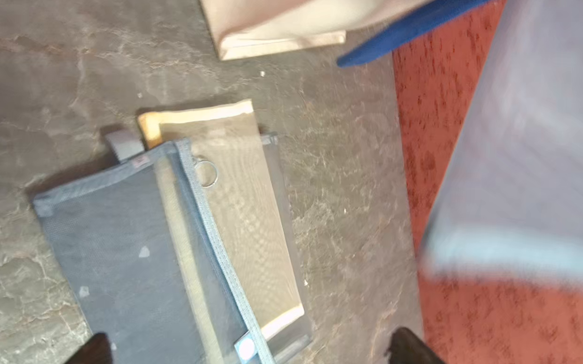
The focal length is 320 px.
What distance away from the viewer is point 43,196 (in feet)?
0.60

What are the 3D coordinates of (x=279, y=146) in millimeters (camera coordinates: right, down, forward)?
(-17, -42, 395)

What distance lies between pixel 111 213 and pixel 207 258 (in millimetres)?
94

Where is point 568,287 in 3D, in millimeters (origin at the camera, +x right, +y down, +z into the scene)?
(467, 167, 615)

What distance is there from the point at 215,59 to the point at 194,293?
0.722ft

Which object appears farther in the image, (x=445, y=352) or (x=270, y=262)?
(x=445, y=352)

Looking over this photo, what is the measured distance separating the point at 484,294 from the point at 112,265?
0.70 meters

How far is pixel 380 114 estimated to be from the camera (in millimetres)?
660

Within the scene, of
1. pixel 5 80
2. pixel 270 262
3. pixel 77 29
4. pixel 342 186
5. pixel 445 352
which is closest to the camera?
pixel 5 80

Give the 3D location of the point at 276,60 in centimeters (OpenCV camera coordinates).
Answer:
(-2.2, -14.9, 40.9)

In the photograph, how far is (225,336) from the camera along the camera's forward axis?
0.917 ft

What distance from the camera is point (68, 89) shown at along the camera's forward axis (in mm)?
207

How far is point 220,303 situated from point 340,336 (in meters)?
0.23

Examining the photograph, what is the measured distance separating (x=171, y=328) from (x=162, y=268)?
0.05m

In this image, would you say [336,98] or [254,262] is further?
[336,98]

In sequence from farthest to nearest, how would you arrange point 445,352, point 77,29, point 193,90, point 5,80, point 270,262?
point 445,352
point 270,262
point 193,90
point 77,29
point 5,80

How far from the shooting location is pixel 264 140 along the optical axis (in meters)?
0.34

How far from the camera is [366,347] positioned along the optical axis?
49.8 centimetres

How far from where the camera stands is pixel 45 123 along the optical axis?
0.19m

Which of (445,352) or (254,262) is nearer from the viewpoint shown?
(254,262)

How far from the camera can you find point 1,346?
0.17 m

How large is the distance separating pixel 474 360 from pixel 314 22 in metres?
0.69

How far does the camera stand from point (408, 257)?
0.68m
